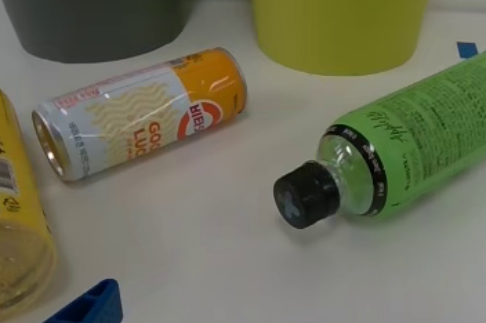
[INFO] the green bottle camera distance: 30.8 cm.
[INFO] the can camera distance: 34.4 cm.
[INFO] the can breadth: 5.3 cm.
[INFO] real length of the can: 13.7 cm.
